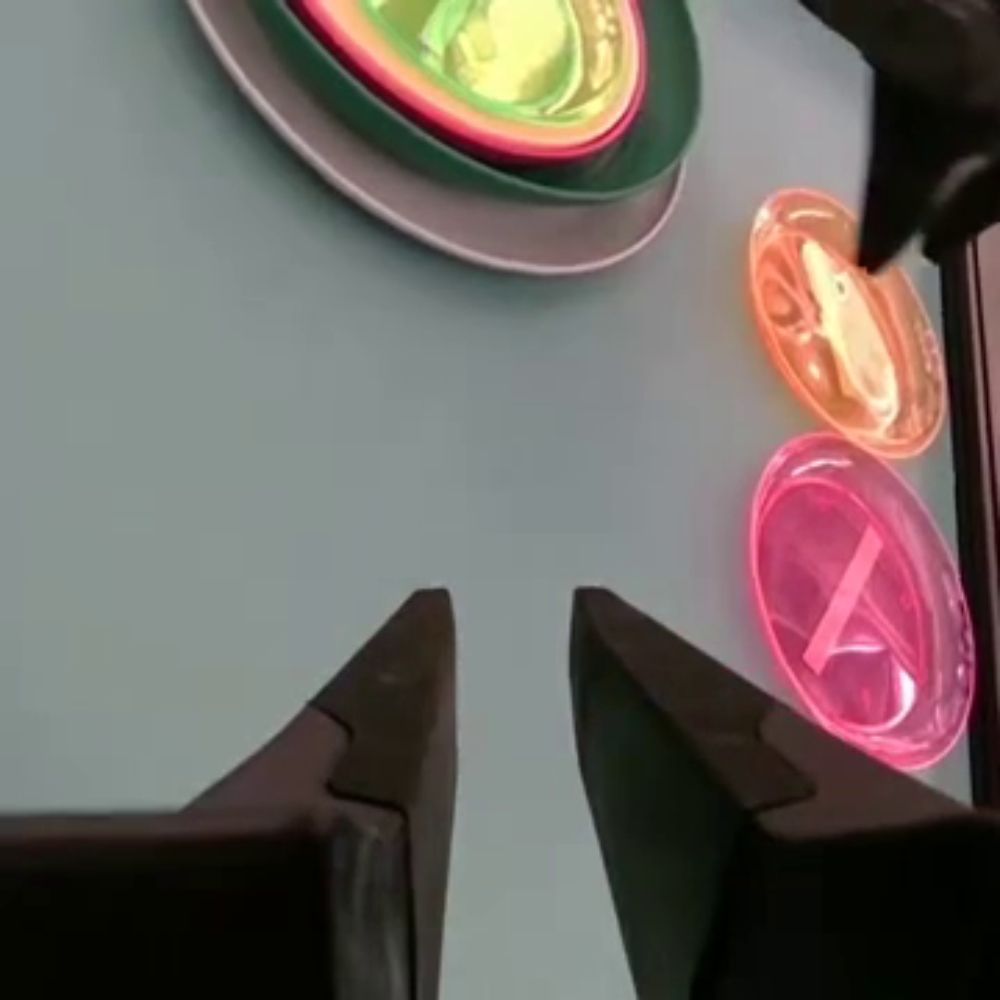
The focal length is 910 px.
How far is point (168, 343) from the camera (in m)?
0.282
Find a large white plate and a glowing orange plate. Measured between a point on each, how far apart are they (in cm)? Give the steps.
Large white plate: pixel (548, 240), depth ≈ 37.4 cm
Glowing orange plate: pixel (845, 329), depth ≈ 48.7 cm
Offset in the image plane ≈ 17.8 cm
Depth offset = 48.7 − 37.4 = 11.3 cm
Distance = √(offset in the image plane² + depth offset²) = √(17.8² + 11.3²) = 21.1 cm
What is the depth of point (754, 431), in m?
0.425
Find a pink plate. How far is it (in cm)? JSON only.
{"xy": [851, 559], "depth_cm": 43.1}
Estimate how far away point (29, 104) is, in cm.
28.4
